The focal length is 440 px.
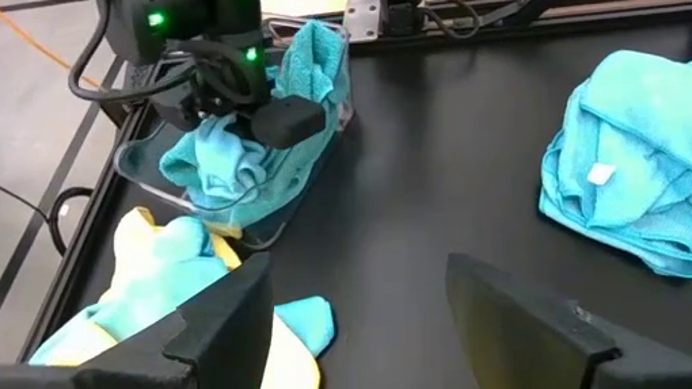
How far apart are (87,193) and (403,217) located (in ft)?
4.235

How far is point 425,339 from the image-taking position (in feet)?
1.279

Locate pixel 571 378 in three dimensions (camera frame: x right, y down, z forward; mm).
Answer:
(32, 26, 63)

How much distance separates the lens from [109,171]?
561 mm

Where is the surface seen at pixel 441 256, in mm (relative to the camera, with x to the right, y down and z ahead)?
(92, 61, 430)

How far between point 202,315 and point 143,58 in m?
0.300

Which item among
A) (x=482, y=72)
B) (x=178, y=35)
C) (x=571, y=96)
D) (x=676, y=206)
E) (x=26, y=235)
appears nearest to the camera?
(x=178, y=35)

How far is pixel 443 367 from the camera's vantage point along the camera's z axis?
0.375m

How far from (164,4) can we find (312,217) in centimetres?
25.3

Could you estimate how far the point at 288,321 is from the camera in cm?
40.1

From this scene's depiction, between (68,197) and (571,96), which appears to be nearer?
(571,96)

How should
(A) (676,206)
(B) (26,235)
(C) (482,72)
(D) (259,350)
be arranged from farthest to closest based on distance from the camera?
1. (B) (26,235)
2. (C) (482,72)
3. (A) (676,206)
4. (D) (259,350)

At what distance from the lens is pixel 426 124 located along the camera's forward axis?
20.57 inches

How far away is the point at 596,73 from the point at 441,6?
235 millimetres

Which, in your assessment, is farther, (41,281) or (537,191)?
(41,281)

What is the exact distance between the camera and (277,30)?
0.653 m

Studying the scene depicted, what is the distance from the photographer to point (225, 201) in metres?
0.425

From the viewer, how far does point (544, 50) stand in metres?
0.549

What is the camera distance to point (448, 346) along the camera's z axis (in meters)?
0.384

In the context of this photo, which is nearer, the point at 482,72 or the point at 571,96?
the point at 571,96

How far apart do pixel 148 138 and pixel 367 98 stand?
287mm

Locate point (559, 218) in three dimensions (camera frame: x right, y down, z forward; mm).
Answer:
(196, 23, 415)

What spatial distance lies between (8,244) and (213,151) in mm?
1812
